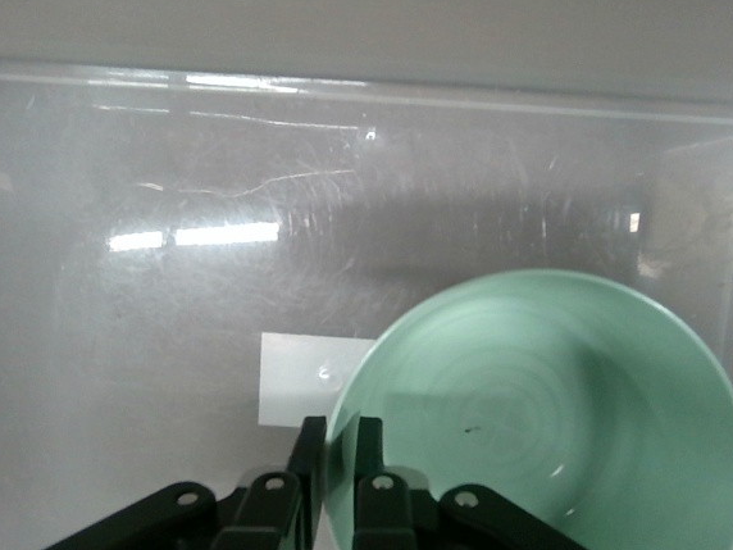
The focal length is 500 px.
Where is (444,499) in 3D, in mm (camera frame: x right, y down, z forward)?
(17, 51, 111)

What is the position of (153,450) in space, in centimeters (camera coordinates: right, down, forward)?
(-8.3, 6.9, 19.3)

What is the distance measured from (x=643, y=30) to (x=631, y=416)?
134 millimetres

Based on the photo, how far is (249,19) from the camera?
0.172m

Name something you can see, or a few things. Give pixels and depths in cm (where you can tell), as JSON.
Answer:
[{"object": "mint-green bowl", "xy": [573, 414], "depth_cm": 18.5}, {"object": "white label", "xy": [294, 378], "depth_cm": 18.9}, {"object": "clear box", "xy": [112, 158]}]

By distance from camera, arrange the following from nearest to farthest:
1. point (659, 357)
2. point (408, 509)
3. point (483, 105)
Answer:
point (408, 509), point (659, 357), point (483, 105)

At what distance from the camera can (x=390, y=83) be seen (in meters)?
0.177

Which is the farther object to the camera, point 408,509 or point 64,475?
point 64,475

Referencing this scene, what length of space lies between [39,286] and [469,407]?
0.559 feet

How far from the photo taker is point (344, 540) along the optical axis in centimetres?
14.2

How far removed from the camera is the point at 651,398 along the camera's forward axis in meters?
0.163

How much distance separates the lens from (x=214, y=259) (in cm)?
18.7

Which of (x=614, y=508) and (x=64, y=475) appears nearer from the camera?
(x=614, y=508)

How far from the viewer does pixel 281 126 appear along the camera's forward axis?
18.1 centimetres

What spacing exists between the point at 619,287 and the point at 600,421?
0.068m

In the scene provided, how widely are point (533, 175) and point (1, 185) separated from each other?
19.8 cm

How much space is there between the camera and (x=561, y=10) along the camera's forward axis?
0.558 feet

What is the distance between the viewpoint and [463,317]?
182 mm
